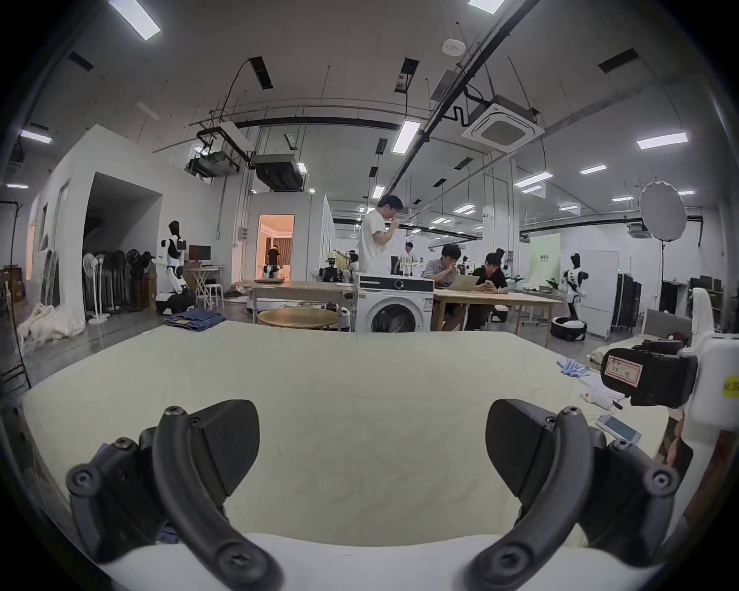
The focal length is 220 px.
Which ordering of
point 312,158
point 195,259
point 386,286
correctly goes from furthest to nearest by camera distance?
point 312,158 > point 195,259 > point 386,286

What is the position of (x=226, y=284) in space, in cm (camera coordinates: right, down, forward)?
(-390.8, -30.7, 516.7)

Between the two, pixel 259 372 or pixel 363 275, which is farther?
pixel 363 275

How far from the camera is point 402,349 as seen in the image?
2.969ft

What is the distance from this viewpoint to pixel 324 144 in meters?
6.440

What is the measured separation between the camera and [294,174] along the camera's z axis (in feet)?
16.401

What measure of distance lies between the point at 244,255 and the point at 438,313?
606.5 centimetres

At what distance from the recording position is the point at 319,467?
283mm

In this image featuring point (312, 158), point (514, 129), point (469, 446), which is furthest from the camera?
point (312, 158)

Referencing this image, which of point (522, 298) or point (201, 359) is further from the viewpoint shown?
point (522, 298)

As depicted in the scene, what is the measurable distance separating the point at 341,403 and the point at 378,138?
25.430 ft

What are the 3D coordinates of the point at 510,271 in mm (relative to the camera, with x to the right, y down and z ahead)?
(4448, -792, 5981)

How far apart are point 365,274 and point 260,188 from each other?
6399 millimetres

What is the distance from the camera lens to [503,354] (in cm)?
84.4

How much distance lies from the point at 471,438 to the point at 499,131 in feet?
13.013

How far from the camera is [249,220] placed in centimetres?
570.9

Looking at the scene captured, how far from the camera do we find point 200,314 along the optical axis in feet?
3.057

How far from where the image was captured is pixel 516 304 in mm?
1766

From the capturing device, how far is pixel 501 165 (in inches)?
223.11

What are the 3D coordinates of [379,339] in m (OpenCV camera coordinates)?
(0.047, 0.207, 1.023)

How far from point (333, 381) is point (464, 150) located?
26.761 ft

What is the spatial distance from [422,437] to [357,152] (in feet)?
28.317

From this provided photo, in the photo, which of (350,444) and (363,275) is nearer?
(350,444)
